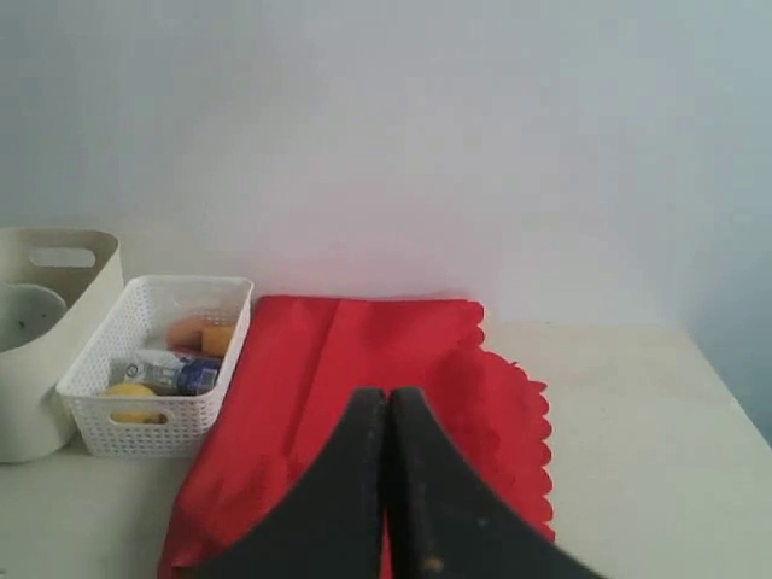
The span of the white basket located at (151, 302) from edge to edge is 15.6 centimeters.
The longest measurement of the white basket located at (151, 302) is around 22.4 centimeters.
